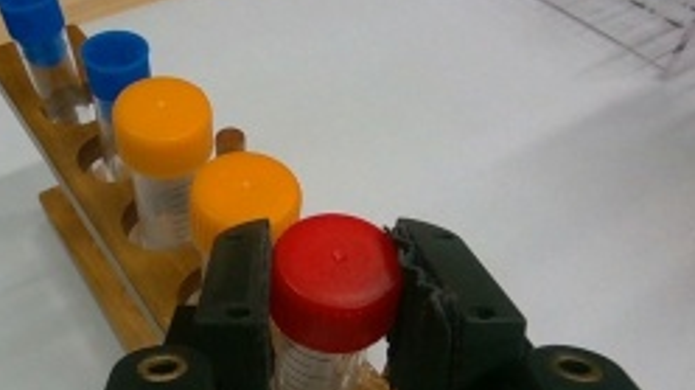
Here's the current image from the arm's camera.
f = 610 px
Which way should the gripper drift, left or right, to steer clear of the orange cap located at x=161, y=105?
right
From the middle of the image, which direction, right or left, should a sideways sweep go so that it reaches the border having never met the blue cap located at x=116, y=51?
right
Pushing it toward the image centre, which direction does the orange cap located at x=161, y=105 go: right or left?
right
